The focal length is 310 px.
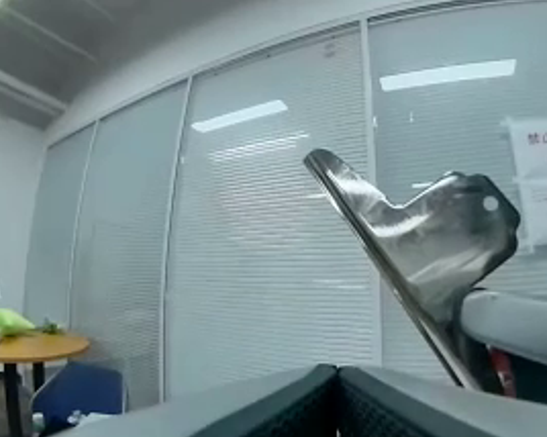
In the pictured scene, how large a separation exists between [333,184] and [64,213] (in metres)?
2.79

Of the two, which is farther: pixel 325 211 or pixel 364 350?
pixel 325 211

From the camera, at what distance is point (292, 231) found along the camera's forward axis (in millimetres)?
1282

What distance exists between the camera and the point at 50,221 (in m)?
2.49

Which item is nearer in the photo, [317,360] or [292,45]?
[317,360]

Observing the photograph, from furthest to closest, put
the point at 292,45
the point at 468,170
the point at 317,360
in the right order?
1. the point at 292,45
2. the point at 317,360
3. the point at 468,170

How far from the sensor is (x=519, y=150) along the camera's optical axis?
0.88 meters

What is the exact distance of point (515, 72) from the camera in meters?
0.93

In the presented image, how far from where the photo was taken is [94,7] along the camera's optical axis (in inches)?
97.02

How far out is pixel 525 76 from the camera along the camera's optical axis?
90.4 cm

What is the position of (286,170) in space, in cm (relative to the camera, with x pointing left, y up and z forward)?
(-5.6, 21.3, 136.2)

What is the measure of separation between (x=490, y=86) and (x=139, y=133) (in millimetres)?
2036

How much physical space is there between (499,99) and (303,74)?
3.007 feet

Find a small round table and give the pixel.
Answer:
(13, 346)

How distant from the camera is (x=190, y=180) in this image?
5.406 feet

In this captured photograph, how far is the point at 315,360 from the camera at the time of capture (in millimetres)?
1119

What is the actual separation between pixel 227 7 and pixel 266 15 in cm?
41.4

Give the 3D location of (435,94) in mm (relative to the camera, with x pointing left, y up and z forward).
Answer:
(-644, 512, 1087)
